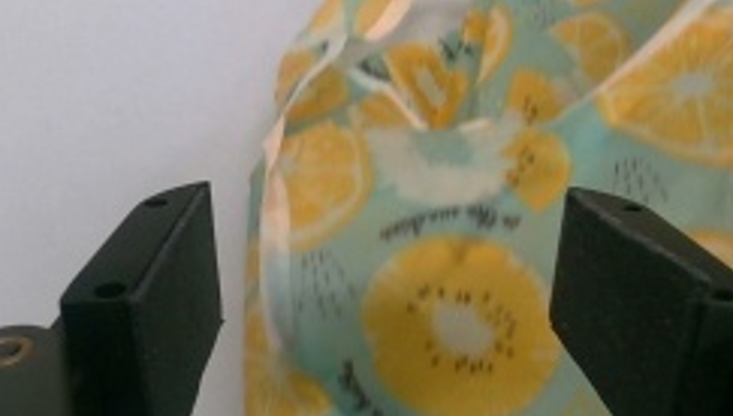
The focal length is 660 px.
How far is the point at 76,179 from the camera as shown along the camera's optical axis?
0.24 m

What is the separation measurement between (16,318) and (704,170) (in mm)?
209

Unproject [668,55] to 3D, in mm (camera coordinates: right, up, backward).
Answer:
(84, 43, -189)

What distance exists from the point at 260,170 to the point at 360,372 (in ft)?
0.30

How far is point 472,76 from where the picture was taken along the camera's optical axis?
0.24 m

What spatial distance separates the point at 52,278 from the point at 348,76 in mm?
121

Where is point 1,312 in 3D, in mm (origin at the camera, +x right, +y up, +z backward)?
(-118, -34, -205)

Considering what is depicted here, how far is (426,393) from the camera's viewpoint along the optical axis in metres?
0.16

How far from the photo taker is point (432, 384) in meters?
0.16

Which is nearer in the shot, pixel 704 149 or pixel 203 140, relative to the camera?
pixel 704 149

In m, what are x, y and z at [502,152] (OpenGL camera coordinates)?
(0.037, 0.015, -0.184)

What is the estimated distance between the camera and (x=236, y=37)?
29.0 cm

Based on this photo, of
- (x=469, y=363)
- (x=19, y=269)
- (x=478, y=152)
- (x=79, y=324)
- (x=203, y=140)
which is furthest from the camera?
(x=203, y=140)

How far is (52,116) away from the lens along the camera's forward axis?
25.3 centimetres

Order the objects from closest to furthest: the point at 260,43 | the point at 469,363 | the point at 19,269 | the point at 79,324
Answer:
the point at 79,324 < the point at 469,363 < the point at 19,269 < the point at 260,43

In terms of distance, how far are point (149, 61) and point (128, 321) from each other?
0.734 feet

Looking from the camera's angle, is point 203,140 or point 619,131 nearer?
point 619,131

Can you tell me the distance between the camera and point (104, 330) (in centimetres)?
7.5

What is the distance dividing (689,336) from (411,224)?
0.312 feet

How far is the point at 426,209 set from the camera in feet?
0.56

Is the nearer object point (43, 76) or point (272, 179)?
point (272, 179)

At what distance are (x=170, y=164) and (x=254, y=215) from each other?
0.05 metres

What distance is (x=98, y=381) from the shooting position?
0.08m
